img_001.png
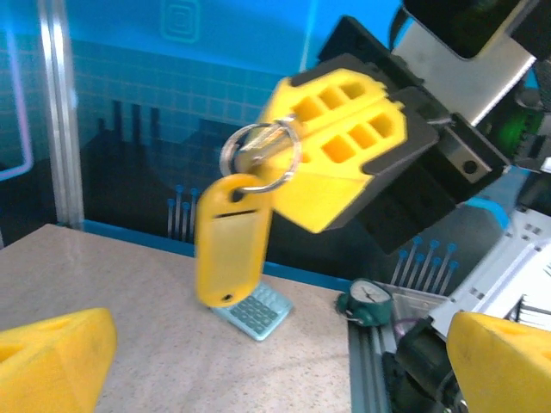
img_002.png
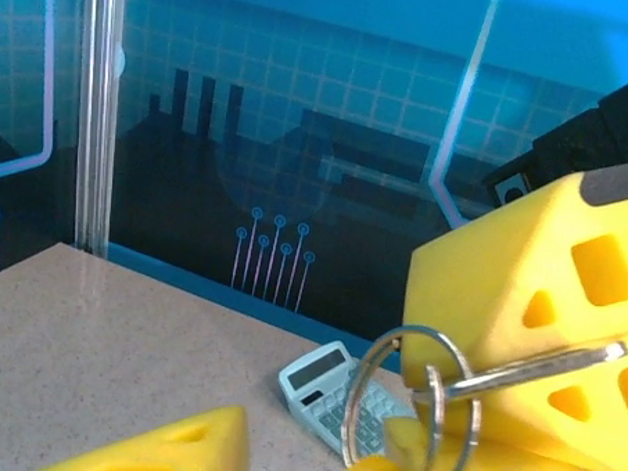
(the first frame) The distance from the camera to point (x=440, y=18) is 126 millimetres.
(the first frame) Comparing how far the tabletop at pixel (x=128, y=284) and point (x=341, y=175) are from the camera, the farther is the tabletop at pixel (x=128, y=284).
